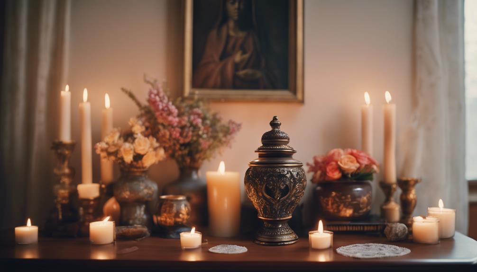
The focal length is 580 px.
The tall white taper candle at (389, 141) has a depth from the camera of 53 in.
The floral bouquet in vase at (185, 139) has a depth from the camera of 51 in.
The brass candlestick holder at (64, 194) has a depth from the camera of 51 in.
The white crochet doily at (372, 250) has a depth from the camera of 44 in.
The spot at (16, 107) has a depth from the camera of 55 in.
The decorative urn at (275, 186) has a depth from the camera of 46 in.
